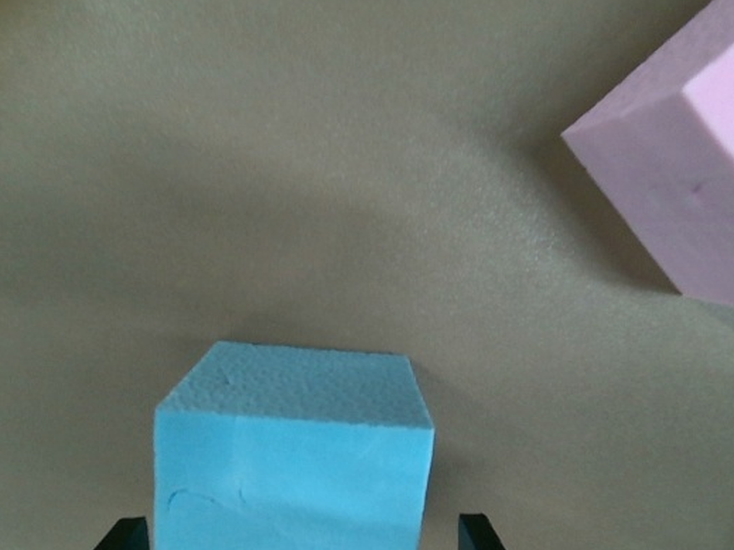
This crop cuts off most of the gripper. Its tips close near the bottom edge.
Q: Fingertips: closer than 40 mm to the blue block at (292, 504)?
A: No.
